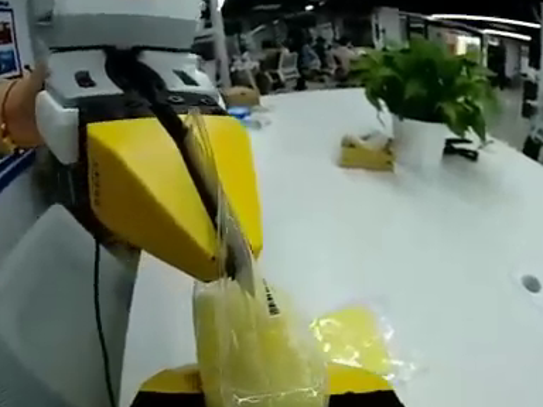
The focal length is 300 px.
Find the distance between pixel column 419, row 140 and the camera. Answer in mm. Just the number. 634
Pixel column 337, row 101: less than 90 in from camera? yes
